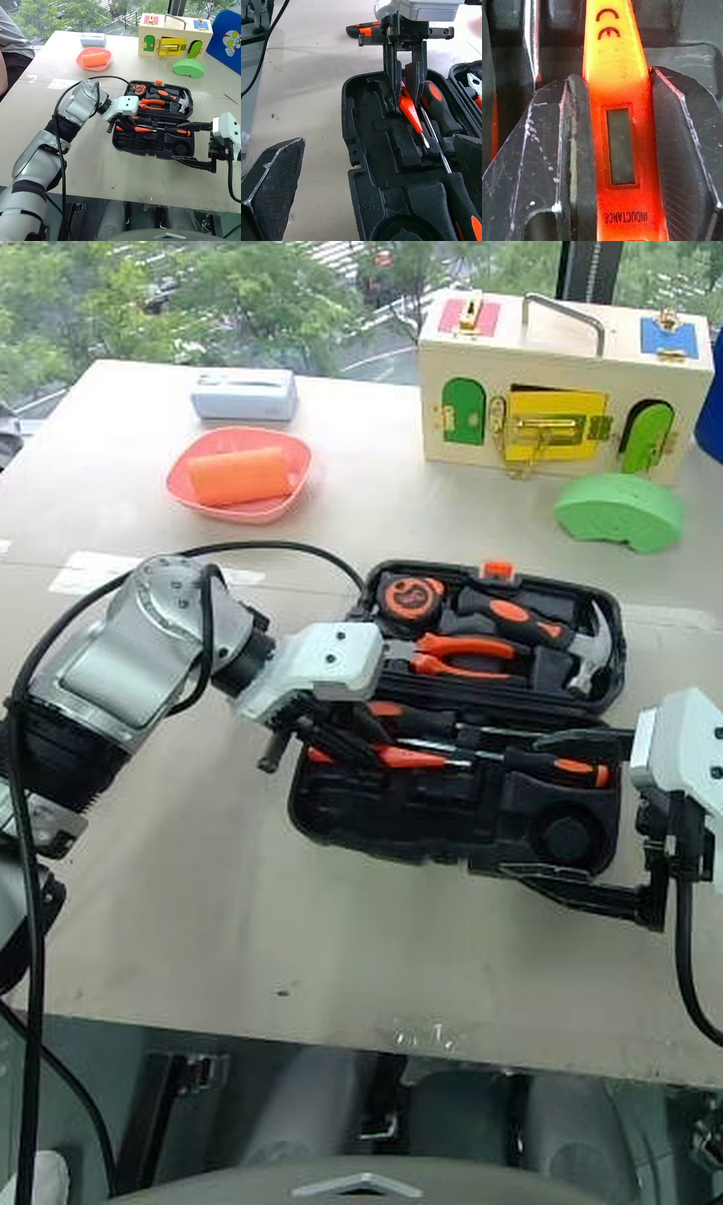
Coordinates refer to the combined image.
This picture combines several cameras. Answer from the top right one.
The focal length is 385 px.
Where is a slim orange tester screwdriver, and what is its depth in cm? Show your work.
Location: (607, 59)
Opposite edges: (586, 86), (650, 80)
Size in the image = sqrt((650 - 586)**2 + (86 - 80)**2) = 64 px
Actual size ~ 1.6 cm
Depth = focal length * actual size / size in the image = 385 * 1.6 / 64 = 9.6 cm
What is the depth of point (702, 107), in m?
0.075
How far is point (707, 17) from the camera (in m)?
0.126
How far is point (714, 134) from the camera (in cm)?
6.8
